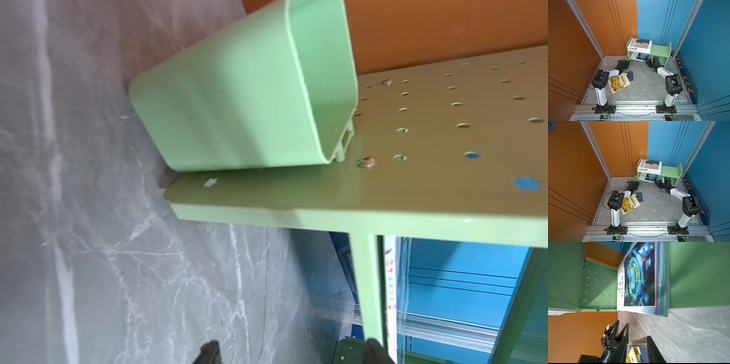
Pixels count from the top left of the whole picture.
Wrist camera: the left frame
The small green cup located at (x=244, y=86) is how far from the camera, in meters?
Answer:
Approx. 0.103 meters.
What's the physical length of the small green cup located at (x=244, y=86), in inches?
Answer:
Approx. 5.1 inches.
